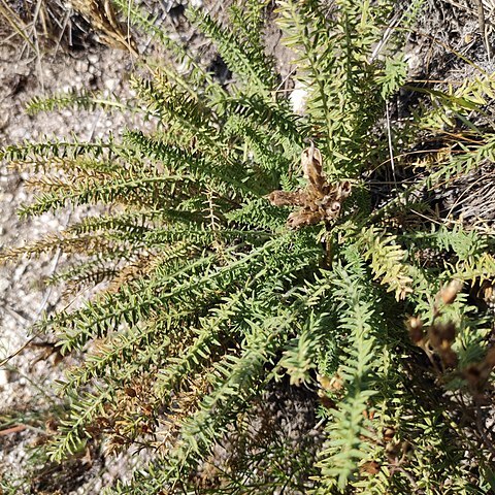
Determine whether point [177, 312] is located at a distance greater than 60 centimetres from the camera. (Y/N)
N.
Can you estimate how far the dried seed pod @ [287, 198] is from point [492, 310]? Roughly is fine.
12 centimetres.
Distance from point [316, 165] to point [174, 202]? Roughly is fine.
11 centimetres.
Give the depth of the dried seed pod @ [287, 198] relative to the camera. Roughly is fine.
36 centimetres.
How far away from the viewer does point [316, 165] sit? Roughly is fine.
34 centimetres.
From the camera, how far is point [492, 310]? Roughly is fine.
41 centimetres.
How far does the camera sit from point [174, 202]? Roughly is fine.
43 centimetres.
